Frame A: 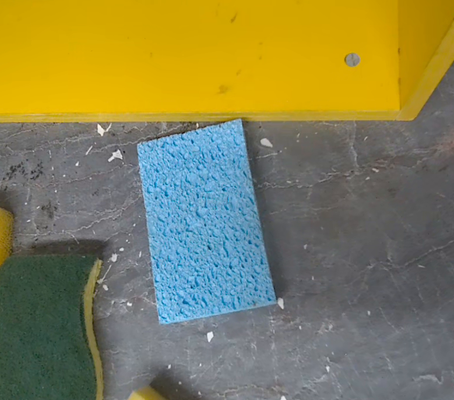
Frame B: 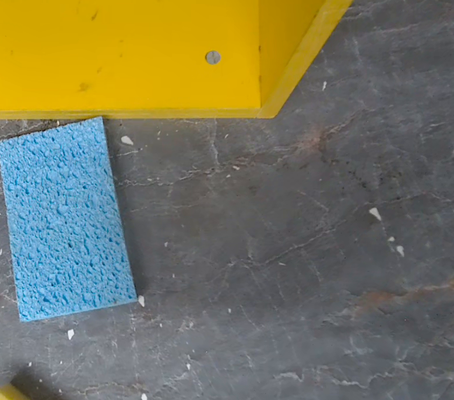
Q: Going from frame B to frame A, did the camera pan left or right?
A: left
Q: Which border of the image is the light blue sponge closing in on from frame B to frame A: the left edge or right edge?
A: right edge
